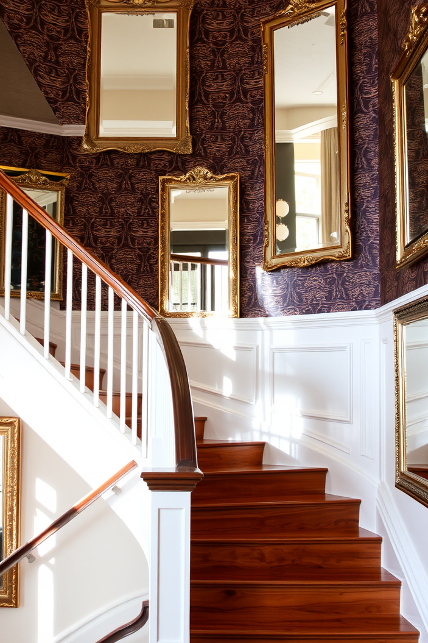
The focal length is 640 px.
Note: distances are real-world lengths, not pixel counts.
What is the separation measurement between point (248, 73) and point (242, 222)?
1088 mm

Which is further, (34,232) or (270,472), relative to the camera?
(34,232)

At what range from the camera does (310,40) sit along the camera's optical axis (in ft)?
14.1

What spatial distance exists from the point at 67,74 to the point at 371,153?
236cm

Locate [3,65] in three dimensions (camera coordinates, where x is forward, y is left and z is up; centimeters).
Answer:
(457, 153, 185)

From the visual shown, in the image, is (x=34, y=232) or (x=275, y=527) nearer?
(x=275, y=527)

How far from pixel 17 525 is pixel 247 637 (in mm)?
1982

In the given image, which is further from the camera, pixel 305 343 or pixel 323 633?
pixel 305 343

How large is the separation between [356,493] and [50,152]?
3194 millimetres

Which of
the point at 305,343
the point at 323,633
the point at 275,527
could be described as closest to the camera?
the point at 323,633

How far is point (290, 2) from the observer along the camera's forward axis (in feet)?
14.5

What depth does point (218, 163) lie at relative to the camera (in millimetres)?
4680

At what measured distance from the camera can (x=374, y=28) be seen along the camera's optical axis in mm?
4001

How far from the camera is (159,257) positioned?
4.67 metres

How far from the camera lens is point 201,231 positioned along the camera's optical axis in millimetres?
4664

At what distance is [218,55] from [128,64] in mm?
675

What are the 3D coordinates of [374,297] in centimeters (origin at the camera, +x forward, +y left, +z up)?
(381, -95, 14)

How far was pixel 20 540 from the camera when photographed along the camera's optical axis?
4222mm

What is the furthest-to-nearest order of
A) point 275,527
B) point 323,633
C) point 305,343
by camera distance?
point 305,343, point 275,527, point 323,633

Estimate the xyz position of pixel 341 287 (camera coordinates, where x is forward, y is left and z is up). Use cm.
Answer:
(399, -79, 21)

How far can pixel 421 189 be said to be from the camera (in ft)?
9.26

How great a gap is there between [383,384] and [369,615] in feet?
3.73

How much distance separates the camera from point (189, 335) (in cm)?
461
